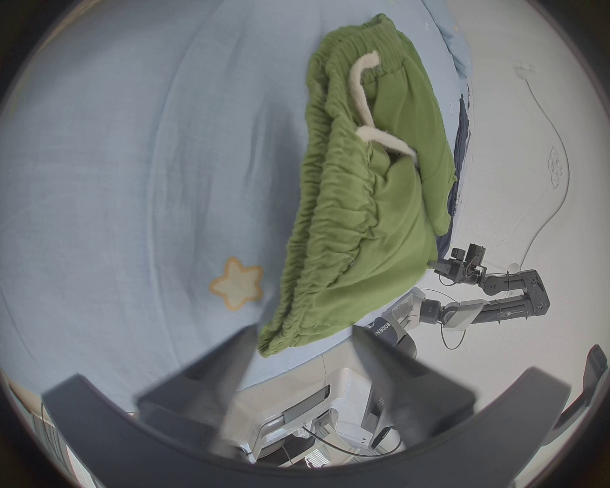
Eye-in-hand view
(1) Depth reading at the surface at x=291, y=164? [inches] Number only.
Solution: 3.7
(2) The surface at x=237, y=121 is how far from the camera? [inches] Number only.
Solution: 2.7
(3) What's the distance from my viewpoint to the surface at x=186, y=123? [inches] Number only.
Solution: 2.1
(4) What is the depth value of the surface at x=159, y=231? [inches] Number only.
Solution: 2.5
